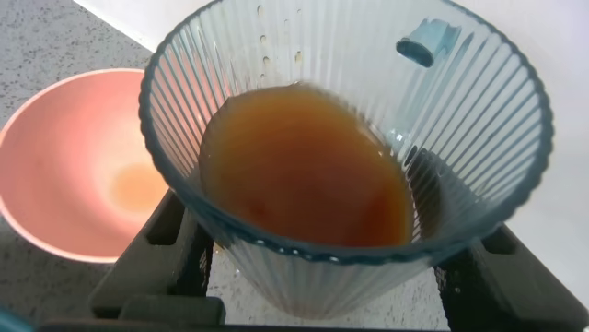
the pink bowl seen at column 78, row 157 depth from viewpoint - 0.24 m.
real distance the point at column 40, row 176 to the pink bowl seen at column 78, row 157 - 0.03 m.
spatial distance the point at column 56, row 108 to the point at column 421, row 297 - 0.37 m.
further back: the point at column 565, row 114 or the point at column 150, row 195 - The point at column 150, row 195.
